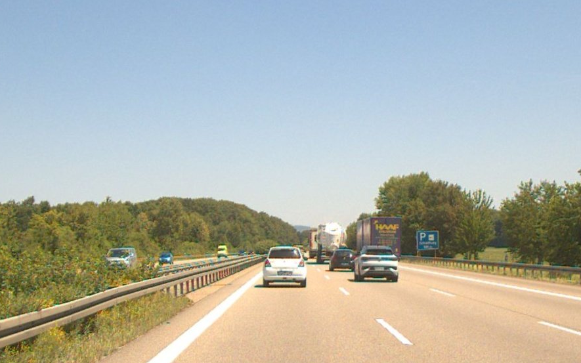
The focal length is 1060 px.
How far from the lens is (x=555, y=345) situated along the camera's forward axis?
16.8m

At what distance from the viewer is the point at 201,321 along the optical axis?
21636 millimetres

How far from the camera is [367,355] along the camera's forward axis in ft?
49.8

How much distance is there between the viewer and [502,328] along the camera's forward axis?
20.2 metres

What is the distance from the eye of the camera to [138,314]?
67.0 ft

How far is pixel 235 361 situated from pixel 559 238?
2264 inches

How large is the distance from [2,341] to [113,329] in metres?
6.14

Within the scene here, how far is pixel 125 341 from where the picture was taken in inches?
657

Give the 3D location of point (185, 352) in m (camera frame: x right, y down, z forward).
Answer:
(-1.52, 2.37, 15.31)

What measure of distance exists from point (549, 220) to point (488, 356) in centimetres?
5804

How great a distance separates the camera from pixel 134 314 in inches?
810

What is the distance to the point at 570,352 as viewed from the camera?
15648 millimetres

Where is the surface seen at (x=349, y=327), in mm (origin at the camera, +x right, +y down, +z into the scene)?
(1129, 2668, 20160)

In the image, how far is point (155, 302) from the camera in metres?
23.9

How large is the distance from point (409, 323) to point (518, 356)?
21.2ft

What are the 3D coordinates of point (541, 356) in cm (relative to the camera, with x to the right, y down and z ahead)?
(364, 241, 1516)
